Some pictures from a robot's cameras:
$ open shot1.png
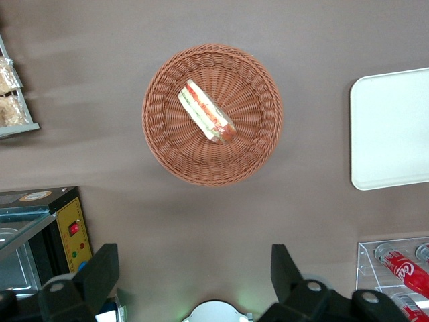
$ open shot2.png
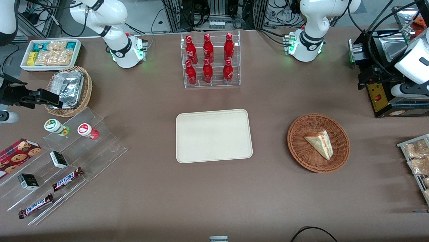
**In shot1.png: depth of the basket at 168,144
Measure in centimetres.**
58.9 centimeters

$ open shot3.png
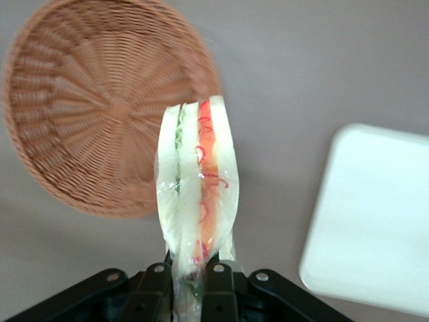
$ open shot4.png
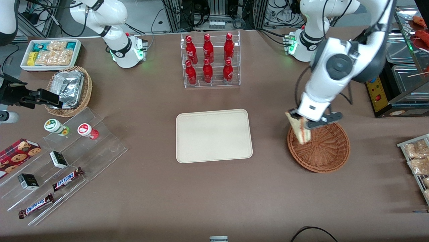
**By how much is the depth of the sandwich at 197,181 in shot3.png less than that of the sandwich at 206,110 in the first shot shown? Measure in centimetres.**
35.1 centimeters

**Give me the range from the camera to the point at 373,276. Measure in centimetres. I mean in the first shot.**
69.6 centimeters

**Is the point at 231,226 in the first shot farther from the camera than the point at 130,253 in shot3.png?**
yes

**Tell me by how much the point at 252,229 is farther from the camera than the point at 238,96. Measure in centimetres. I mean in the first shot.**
9.9 centimeters

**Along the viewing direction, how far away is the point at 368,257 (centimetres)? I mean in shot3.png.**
40.4 centimeters

